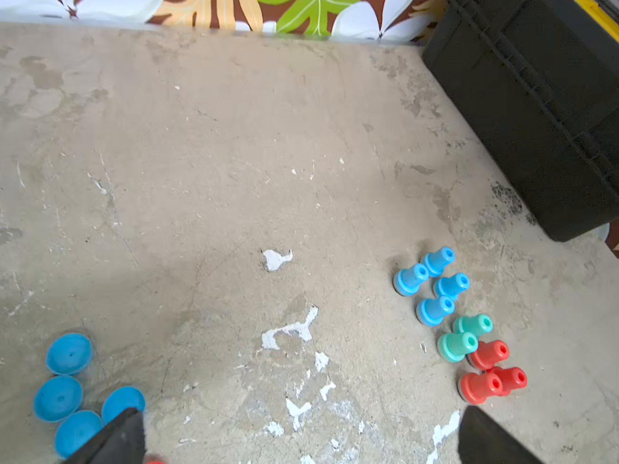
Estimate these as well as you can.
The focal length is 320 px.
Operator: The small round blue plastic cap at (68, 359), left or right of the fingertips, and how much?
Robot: 16.3 centimetres left.
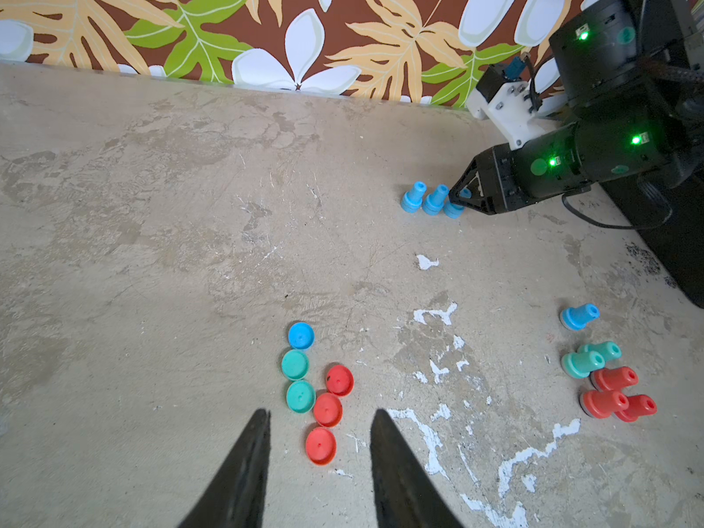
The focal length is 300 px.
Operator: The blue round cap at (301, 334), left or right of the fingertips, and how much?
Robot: 2.1 centimetres left.
